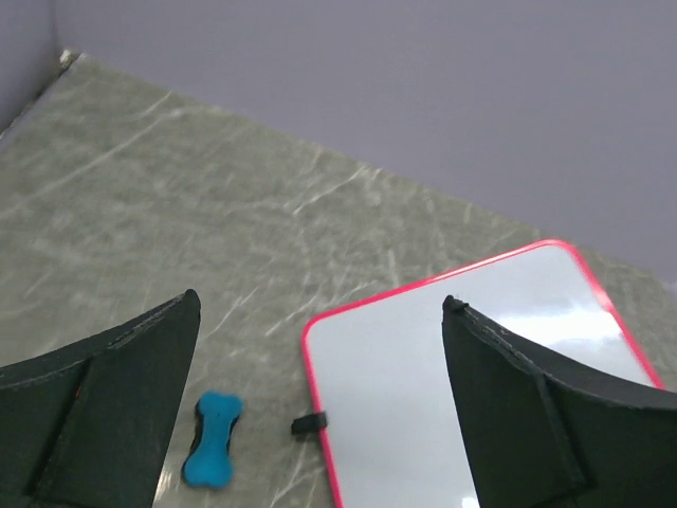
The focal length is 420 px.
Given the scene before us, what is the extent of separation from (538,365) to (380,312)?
318mm

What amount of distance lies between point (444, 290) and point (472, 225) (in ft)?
1.060

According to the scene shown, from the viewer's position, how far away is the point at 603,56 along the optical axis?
52.3 centimetres

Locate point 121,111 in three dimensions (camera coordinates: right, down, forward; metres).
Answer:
(-0.275, -0.185, 0.522)

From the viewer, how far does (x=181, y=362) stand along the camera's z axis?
13.3 centimetres

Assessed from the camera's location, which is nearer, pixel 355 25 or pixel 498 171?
pixel 355 25

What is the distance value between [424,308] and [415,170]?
1.138 feet

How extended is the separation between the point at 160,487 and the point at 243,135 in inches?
17.41

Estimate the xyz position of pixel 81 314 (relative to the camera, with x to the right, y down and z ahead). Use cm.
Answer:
(-22.8, 5.2, 36.7)

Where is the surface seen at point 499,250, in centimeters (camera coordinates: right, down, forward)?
(26.8, -1.1, 68.1)

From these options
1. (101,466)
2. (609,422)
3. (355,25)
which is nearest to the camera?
(609,422)

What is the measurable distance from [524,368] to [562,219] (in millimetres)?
763

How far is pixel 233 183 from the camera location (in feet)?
1.734

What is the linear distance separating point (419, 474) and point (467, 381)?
0.849ft

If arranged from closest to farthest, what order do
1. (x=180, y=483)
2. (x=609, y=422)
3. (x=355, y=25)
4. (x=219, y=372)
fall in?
(x=609, y=422) → (x=180, y=483) → (x=219, y=372) → (x=355, y=25)

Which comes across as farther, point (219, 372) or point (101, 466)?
point (219, 372)

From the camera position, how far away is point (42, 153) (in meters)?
0.443

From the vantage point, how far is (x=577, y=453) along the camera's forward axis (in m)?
0.071

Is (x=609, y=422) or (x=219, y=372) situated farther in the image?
(x=219, y=372)

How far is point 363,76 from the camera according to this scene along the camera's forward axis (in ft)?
1.848

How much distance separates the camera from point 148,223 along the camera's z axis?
446 mm

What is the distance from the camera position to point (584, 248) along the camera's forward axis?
0.800m

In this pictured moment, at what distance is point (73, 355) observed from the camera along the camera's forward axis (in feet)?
0.282
